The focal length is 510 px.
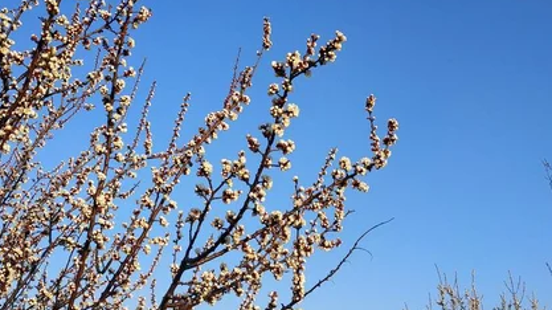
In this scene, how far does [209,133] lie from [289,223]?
115cm

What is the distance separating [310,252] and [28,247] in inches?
113

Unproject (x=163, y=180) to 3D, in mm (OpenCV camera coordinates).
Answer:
(-975, 224, 4400)

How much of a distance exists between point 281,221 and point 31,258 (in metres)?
2.75

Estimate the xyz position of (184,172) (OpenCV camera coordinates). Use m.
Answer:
(-0.75, 0.15, 4.18)

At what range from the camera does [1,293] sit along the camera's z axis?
493cm

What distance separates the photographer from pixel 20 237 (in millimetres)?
5138

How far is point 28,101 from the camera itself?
12.1ft

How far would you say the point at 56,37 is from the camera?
3764 mm

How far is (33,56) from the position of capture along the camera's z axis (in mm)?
3462

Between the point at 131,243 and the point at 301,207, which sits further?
the point at 131,243

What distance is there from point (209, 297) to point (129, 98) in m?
1.89

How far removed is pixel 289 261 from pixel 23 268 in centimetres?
284

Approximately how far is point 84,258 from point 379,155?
2.31 m

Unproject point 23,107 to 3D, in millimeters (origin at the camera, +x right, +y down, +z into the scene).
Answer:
(-1907, -354, 3809)

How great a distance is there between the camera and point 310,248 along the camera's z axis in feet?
13.1

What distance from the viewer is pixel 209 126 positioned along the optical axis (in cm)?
442

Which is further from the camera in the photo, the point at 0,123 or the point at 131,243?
the point at 131,243

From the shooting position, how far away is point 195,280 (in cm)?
347

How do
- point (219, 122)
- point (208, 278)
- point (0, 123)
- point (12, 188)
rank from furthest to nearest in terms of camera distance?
1. point (12, 188)
2. point (219, 122)
3. point (208, 278)
4. point (0, 123)

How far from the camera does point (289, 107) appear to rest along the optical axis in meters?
3.87

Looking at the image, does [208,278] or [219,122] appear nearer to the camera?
[208,278]

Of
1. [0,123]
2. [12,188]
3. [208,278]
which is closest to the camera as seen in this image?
[0,123]
